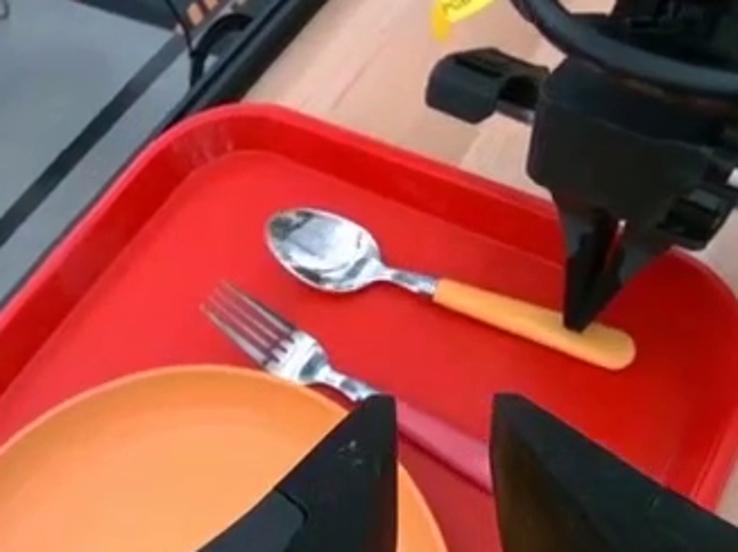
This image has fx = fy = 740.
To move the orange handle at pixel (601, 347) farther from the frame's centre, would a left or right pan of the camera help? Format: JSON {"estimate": "left"}
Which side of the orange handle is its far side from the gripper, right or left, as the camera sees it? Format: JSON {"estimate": "right"}
